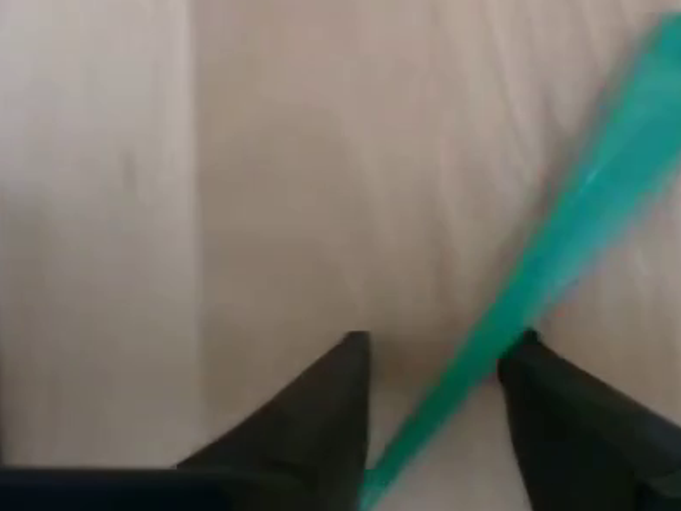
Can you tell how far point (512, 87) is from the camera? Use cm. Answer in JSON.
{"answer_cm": 9.2}
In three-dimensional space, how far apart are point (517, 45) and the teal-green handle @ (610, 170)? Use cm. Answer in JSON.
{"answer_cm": 2.6}
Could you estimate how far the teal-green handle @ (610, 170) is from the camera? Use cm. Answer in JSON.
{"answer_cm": 9.0}
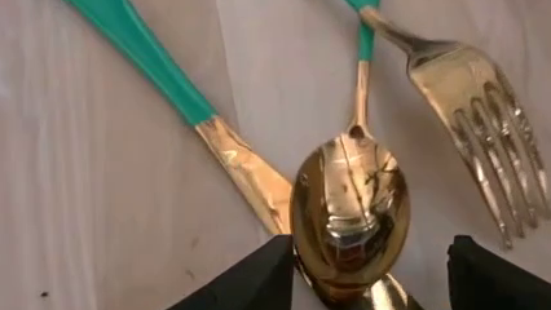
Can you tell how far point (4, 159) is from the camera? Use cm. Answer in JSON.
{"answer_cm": 14.6}
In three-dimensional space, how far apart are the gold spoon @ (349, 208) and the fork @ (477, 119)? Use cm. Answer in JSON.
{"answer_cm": 4.8}
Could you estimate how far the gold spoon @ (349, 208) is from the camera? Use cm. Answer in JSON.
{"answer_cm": 10.5}
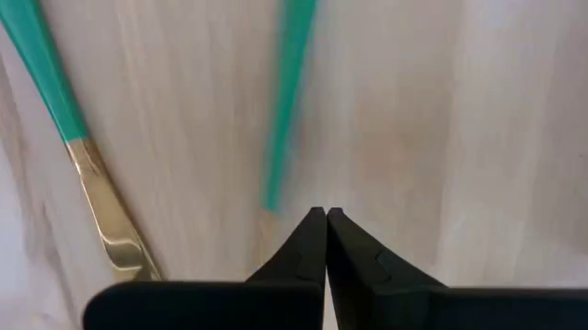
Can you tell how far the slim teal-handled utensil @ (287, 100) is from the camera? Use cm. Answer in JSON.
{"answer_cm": 12.5}
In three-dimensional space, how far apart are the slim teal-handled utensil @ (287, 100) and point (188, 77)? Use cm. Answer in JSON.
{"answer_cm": 4.1}
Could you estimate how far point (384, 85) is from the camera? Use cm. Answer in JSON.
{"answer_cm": 12.6}
